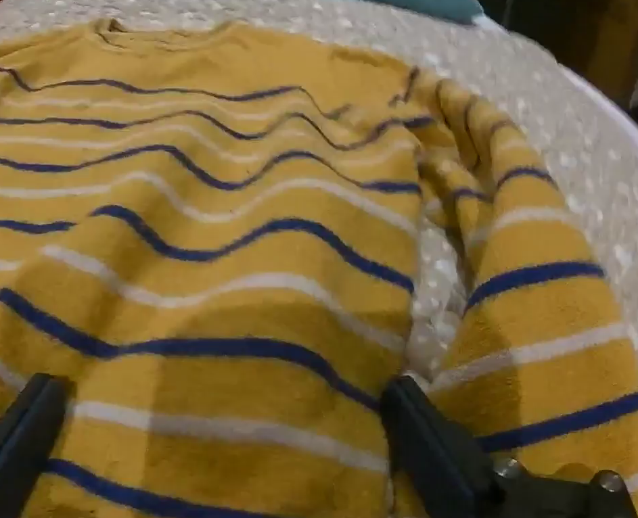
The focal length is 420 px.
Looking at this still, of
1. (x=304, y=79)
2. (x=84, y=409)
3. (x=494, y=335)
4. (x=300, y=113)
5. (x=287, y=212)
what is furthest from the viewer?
(x=304, y=79)

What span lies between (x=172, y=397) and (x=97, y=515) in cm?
3.4

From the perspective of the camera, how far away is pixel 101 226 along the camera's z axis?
12.3 centimetres

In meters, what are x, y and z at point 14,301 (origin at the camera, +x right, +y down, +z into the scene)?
(-0.087, 0.013, 0.096)

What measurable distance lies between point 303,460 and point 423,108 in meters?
0.22

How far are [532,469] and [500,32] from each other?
0.65 metres

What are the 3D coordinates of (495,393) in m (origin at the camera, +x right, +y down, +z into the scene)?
(0.048, 0.034, 0.098)

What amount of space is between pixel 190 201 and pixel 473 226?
11.2 centimetres

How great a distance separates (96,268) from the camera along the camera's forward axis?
0.370 feet

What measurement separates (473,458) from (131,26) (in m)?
0.44

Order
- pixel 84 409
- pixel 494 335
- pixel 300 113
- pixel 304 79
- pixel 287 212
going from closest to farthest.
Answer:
pixel 84 409 → pixel 494 335 → pixel 287 212 → pixel 300 113 → pixel 304 79

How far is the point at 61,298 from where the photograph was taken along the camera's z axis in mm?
103

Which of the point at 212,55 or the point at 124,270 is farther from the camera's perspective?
the point at 212,55

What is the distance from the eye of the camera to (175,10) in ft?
1.23

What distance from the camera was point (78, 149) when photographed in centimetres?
17.1

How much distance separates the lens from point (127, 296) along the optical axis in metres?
0.12

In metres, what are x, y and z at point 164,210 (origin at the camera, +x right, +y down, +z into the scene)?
(-0.055, -0.018, 0.141)

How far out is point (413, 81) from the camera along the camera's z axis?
0.885ft

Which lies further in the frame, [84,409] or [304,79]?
[304,79]

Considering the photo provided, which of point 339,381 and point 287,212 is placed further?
point 287,212

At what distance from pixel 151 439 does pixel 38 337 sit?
0.05m

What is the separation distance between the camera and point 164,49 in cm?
27.4

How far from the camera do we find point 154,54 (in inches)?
10.43
